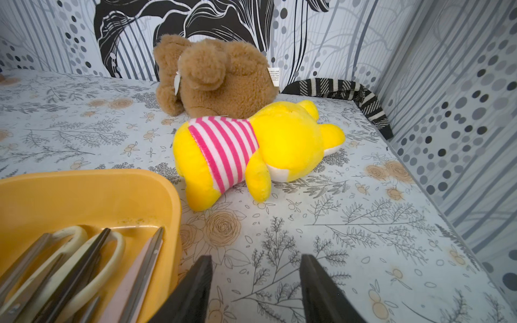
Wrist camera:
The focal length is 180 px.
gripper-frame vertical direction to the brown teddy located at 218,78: Up.
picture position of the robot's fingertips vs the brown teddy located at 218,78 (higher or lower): Lower.
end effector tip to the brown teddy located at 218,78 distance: 200 mm.
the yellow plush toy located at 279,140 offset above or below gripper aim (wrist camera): Up by 21 mm.
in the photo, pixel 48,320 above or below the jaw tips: Below.
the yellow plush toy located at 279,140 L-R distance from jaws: Right by 23 mm.
